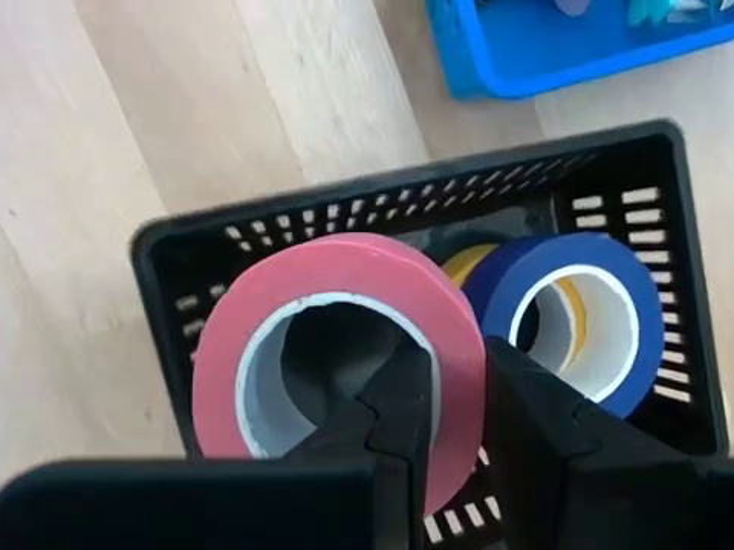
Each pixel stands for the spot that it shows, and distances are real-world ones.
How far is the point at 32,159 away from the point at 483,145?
152 mm

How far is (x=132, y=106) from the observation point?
0.550 feet

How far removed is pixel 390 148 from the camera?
0.181 metres

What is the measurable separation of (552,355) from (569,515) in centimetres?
12.0

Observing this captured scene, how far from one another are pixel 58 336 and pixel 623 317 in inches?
7.08

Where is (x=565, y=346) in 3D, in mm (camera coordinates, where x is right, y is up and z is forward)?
(69, -25, 167)

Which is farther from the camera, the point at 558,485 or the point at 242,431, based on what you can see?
the point at 242,431

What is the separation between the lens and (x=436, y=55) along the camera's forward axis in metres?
0.181

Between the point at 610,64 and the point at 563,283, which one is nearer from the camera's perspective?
the point at 610,64

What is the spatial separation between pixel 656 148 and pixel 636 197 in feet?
0.071

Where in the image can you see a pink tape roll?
(332,344)

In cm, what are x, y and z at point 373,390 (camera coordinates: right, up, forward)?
(0.1, -1.8, 7.7)

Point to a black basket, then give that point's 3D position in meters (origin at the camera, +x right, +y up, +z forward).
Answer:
[168,251], at (-0.048, 0.006, 0.126)

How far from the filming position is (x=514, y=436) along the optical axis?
77 millimetres

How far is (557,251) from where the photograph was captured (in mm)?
138

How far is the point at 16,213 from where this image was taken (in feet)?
0.541

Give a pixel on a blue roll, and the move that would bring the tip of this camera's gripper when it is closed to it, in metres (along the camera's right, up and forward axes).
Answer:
(574, 312), offset (0.051, 0.005, 0.057)

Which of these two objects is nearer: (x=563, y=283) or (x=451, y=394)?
(x=451, y=394)

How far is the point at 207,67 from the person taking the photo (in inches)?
6.69

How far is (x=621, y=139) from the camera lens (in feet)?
0.449
